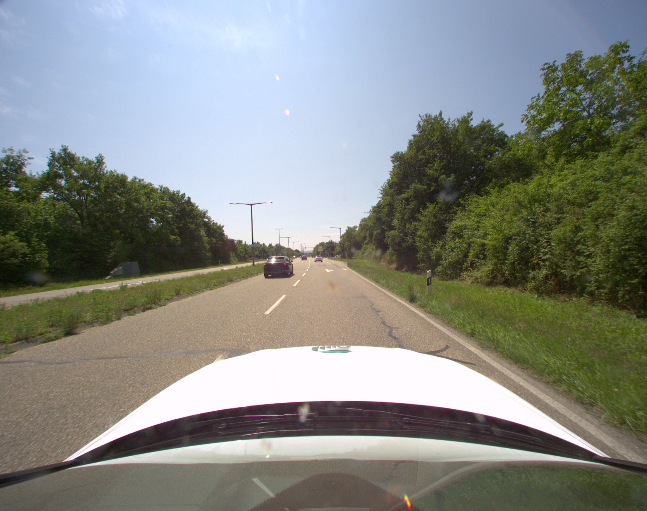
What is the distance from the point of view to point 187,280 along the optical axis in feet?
46.7

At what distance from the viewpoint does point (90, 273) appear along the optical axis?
75.3 feet

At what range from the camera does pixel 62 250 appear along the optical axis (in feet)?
70.0

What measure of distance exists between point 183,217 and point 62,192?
17094mm

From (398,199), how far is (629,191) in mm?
16569

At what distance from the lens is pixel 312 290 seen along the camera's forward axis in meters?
10.5

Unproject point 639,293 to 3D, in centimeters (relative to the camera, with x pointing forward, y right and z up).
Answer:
(547, 703, -89)

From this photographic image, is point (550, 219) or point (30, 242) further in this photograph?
point (30, 242)

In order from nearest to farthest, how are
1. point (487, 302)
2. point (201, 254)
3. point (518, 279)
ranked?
point (487, 302) < point (518, 279) < point (201, 254)

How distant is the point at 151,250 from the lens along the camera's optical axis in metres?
35.7

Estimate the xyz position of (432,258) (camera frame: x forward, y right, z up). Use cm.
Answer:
(1653, 714, -33)

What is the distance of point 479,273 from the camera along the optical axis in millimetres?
10694

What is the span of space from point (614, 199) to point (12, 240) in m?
31.0

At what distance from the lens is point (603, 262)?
19.3ft

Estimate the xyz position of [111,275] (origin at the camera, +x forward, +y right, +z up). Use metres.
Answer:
(21.36, -19.10, -1.89)

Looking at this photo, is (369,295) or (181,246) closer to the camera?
(369,295)

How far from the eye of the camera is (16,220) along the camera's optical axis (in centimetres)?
1833

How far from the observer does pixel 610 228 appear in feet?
18.8

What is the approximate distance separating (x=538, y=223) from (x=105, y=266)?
33.8 m

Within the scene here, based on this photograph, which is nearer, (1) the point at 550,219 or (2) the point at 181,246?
(1) the point at 550,219

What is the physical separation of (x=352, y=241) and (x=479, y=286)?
225ft

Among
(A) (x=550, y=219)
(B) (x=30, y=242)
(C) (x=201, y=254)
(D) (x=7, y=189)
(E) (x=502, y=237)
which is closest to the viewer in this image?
(A) (x=550, y=219)

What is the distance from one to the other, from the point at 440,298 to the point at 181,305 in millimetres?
8043
